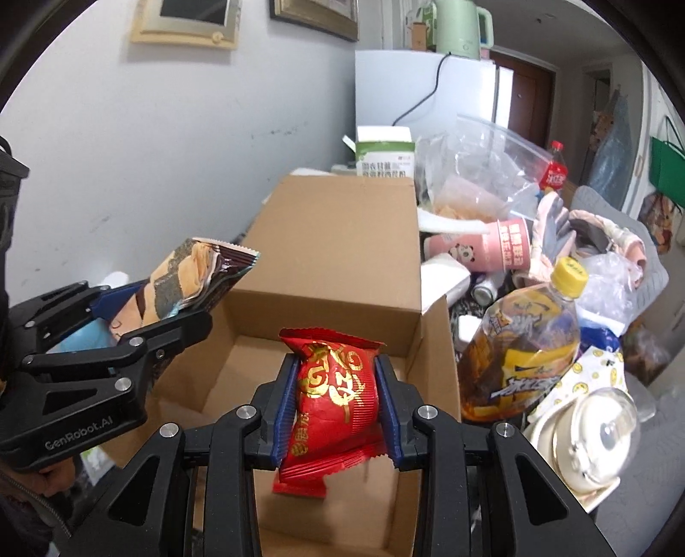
viewer distance to the pink cup at pixel (492, 249) = 34cm
closest to lens, the spot at pixel (436, 354) or the yellow-capped drink bottle at pixel (526, 352) = the yellow-capped drink bottle at pixel (526, 352)
the spot at pixel (309, 511) depth = 19cm
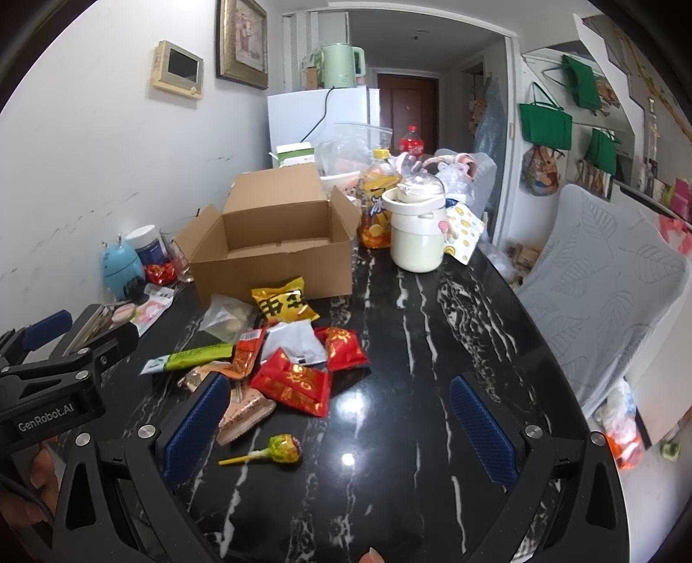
viewer distance to the lollipop at pixel (281, 449) = 18cm
closest to lens, the spot at pixel (520, 166) or the spot at pixel (504, 330) = the spot at pixel (504, 330)
the spot at pixel (212, 286) depth = 35cm
